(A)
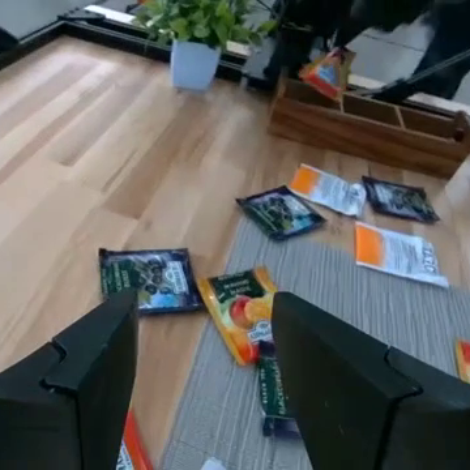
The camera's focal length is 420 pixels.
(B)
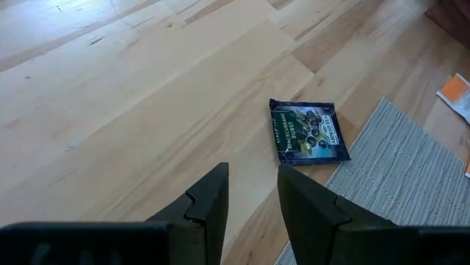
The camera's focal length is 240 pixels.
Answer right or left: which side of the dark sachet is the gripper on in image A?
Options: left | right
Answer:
right
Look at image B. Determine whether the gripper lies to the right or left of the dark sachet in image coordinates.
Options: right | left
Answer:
left
